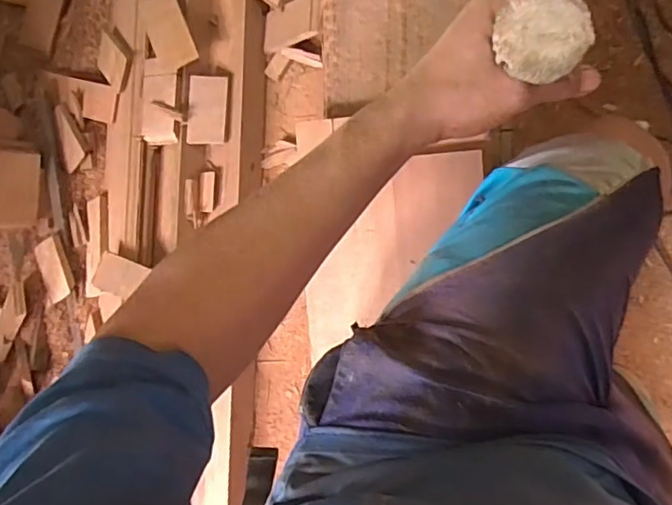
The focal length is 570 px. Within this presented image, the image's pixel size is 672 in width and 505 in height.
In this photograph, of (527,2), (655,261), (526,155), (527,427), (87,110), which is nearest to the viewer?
(527,2)

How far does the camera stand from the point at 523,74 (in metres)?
0.344

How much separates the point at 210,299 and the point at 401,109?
167 millimetres

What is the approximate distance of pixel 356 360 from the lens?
46.2 cm

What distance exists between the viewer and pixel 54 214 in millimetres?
769

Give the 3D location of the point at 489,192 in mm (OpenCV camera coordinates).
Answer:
(148, -58, 550)

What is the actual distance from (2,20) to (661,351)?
1.367m

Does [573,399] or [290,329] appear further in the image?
[290,329]

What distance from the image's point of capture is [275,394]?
26.91 inches

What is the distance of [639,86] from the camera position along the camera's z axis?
1208mm

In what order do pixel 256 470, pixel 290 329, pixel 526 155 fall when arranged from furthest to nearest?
pixel 290 329
pixel 526 155
pixel 256 470

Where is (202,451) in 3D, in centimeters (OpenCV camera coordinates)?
(-7.6, 11.3, 32.1)

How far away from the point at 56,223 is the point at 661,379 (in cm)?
122.4

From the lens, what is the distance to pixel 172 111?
27.02 inches

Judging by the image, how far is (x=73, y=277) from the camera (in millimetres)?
765

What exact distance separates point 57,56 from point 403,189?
560mm

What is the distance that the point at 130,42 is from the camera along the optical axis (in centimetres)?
71.1

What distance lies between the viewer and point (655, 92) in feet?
3.922

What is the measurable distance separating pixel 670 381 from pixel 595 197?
95.7cm

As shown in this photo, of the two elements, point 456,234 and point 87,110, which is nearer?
point 456,234

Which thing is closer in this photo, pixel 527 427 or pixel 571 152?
pixel 527 427

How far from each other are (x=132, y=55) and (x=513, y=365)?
1.894 feet

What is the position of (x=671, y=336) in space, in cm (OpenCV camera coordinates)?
(71.9, 18.0, 121.9)
